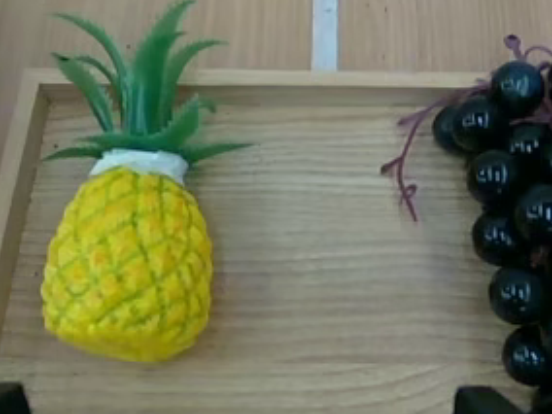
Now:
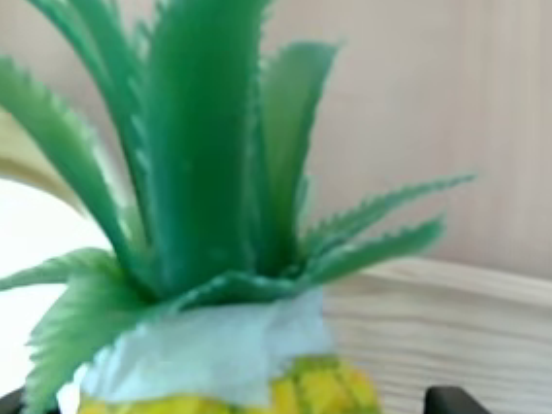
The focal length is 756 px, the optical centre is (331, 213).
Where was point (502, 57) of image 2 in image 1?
out of view
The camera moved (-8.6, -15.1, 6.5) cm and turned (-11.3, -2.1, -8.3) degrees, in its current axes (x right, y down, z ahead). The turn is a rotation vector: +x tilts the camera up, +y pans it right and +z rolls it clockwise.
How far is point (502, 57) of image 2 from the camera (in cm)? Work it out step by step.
In image 1: out of view, so can't triangulate
Depth by eye ≈ 28.7 cm
